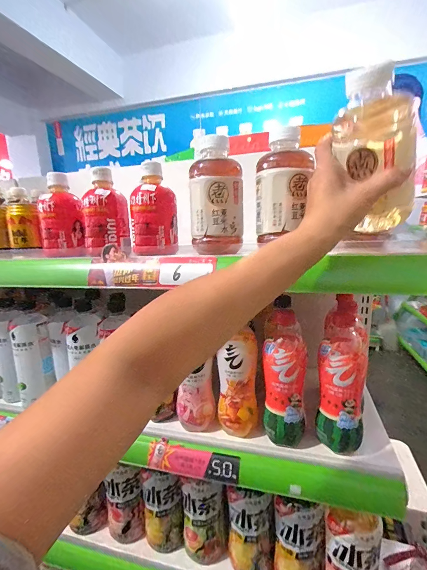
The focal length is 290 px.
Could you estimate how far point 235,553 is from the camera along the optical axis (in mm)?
539

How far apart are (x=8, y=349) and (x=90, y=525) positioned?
435 millimetres

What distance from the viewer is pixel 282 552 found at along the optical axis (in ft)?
1.722

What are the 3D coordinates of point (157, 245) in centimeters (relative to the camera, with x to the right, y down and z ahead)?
(-8.3, -5.8, 42.3)

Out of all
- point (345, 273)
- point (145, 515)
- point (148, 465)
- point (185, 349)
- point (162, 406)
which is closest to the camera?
point (185, 349)

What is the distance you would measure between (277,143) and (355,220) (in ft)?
0.527

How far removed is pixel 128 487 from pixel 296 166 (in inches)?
26.81

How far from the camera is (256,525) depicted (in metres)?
0.507

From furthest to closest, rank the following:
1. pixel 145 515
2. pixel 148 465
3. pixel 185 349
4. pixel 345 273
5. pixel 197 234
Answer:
pixel 145 515
pixel 148 465
pixel 197 234
pixel 345 273
pixel 185 349

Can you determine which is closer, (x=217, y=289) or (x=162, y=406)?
(x=217, y=289)

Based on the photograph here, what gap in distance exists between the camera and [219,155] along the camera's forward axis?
1.304 feet

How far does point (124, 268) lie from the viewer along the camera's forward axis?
41.2cm

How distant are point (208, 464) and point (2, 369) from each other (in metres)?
0.489

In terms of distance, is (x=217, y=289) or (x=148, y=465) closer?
(x=217, y=289)

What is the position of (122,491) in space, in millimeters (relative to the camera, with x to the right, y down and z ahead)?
(-189, 430, 595)

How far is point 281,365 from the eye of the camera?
0.413 meters

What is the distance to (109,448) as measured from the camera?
209 mm

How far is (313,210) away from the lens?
289 mm

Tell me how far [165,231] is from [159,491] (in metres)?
0.502

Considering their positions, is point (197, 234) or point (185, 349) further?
point (197, 234)

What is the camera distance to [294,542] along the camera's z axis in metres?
0.481

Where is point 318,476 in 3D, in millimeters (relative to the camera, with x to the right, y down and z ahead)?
(150, 274, 409)

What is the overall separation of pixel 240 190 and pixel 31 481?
36.1cm
